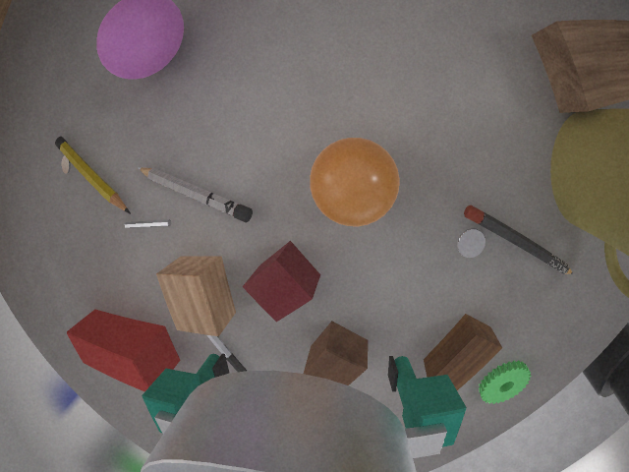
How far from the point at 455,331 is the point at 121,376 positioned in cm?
28.7

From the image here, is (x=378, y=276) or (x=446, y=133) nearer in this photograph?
(x=446, y=133)

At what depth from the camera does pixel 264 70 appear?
0.14m

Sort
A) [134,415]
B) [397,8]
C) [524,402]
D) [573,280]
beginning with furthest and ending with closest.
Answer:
[134,415], [524,402], [573,280], [397,8]

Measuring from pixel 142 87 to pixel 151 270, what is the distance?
14.4 cm

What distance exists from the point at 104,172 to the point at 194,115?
10.6cm

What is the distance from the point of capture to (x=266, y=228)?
0.17 metres

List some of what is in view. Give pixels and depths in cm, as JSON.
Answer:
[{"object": "ball", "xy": [354, 181], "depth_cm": 10.7}, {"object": "pencil", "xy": [199, 194], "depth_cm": 15.9}, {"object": "cube", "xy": [337, 355], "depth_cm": 15.5}, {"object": "block", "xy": [283, 282], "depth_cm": 14.5}, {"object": "coin", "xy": [471, 243], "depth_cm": 14.5}]

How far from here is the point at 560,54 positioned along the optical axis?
0.08 meters

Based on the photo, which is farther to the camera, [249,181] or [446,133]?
[249,181]

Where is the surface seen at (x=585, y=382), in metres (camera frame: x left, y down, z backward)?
(-1.827, 1.021, -1.000)

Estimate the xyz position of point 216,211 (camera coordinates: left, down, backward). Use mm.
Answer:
(64, -16, -171)

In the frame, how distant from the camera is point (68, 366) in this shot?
357 mm

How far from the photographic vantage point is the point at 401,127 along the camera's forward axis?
0.13 meters

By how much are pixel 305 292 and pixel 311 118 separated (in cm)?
9.5

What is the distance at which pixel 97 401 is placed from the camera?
1.239ft

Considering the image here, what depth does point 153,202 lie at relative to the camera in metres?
0.18

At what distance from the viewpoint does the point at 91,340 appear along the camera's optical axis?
0.19 m
